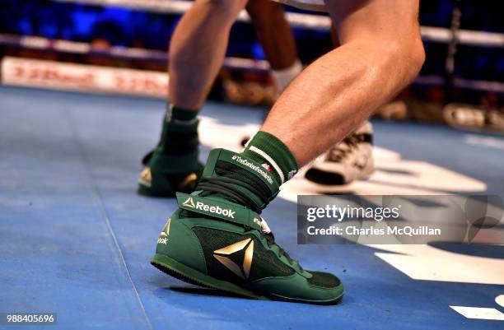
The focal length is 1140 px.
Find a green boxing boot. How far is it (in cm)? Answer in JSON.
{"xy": [236, 238], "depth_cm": 174.2}
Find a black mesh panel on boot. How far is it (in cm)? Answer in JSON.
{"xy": [228, 239], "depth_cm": 174.3}
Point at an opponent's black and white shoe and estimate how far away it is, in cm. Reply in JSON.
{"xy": [346, 160], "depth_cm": 286.9}
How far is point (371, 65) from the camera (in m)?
1.811
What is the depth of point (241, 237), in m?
1.743
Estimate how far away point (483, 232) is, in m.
2.328
